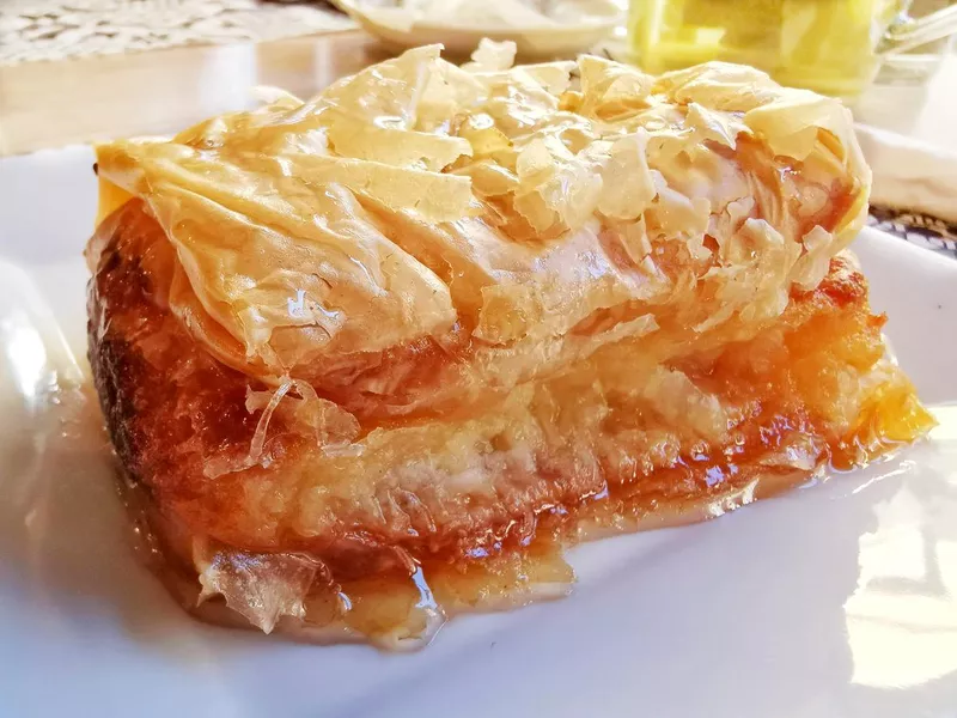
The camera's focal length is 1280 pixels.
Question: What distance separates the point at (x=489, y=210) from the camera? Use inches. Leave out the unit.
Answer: 5.7

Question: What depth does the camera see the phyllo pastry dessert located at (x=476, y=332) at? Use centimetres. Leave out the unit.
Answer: 14.1

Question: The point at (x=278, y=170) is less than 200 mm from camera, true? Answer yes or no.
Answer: Yes

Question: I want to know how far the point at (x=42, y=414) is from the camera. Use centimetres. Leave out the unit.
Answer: 16.1

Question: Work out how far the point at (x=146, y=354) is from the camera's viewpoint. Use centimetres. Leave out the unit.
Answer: 14.4

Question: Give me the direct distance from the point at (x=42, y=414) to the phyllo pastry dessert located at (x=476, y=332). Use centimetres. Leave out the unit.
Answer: 6.0

